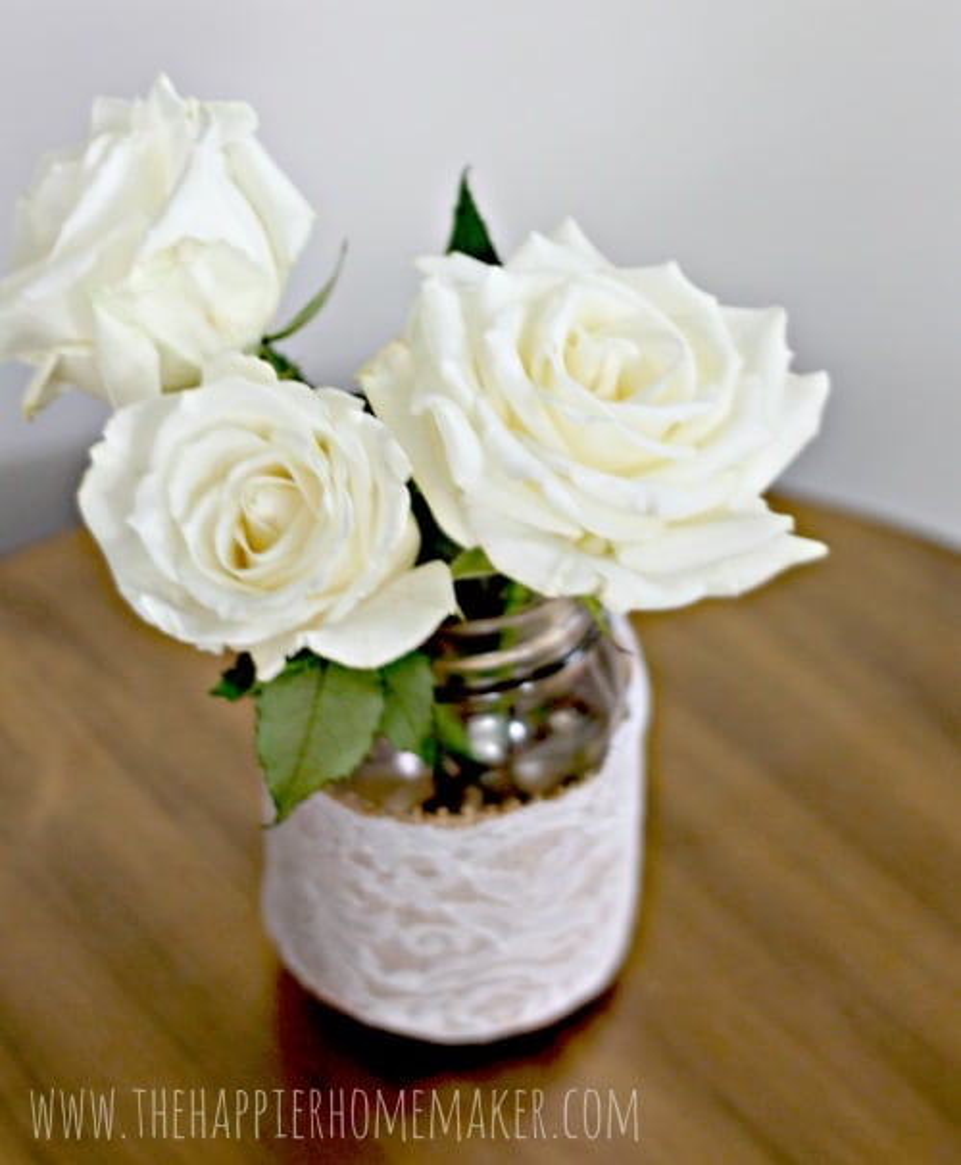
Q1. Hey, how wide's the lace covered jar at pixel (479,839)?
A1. 2.8 inches

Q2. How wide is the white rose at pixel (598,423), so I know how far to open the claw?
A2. 3.4 inches

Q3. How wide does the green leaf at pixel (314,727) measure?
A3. 0.9 inches

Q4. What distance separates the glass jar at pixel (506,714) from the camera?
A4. 18.9 inches

